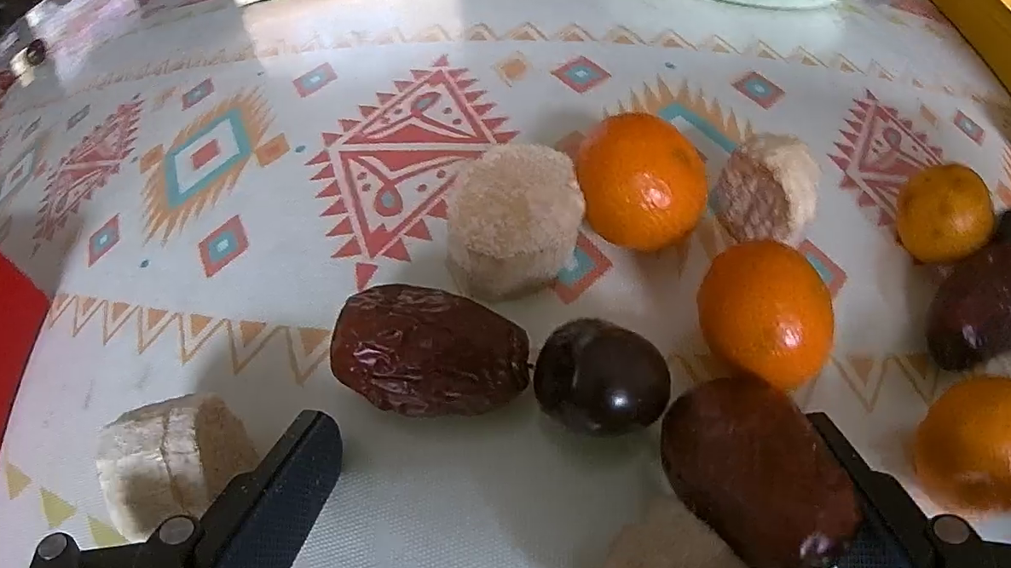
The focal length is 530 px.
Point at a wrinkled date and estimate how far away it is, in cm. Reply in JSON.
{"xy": [413, 349], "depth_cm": 10.0}
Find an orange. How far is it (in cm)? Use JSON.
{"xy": [763, 299], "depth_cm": 10.1}
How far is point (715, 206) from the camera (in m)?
0.15
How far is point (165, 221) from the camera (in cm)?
15.1
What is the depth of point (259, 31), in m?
0.23
